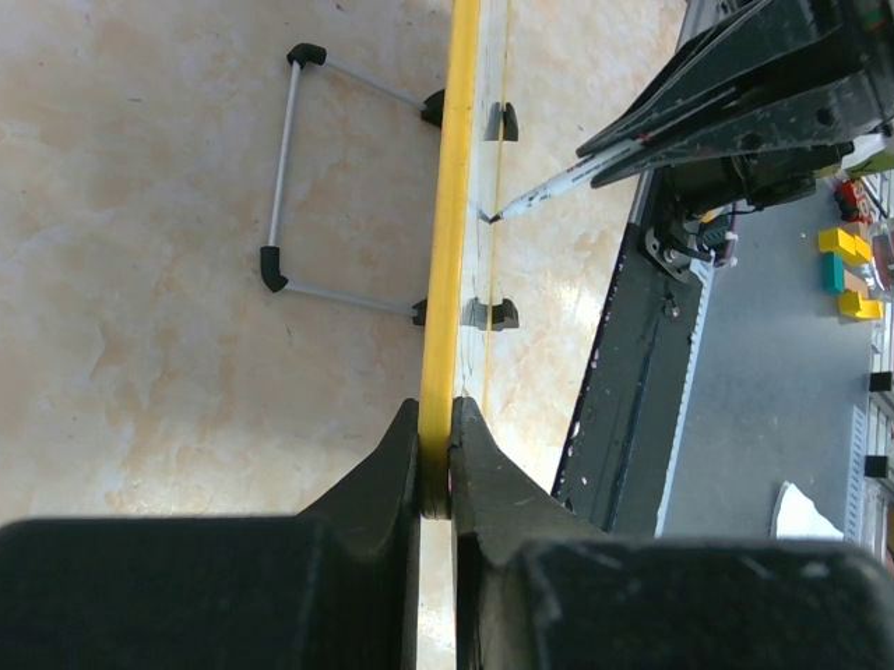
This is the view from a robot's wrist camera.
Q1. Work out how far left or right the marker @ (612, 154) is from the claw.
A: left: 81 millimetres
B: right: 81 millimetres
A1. B

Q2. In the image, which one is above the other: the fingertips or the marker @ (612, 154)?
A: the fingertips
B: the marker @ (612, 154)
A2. B

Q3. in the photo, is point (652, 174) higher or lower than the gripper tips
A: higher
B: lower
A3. A

